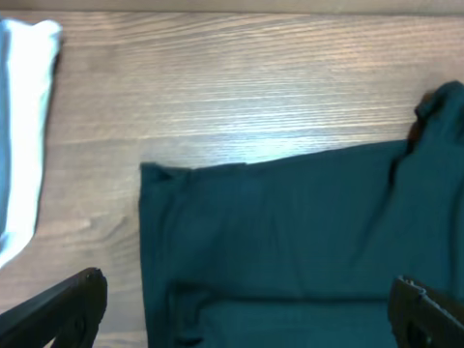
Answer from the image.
Prompt: What is the fingertip distance to the black cloth @ <281, 240>, in cm?
Response: approximately 28.0 centimeters

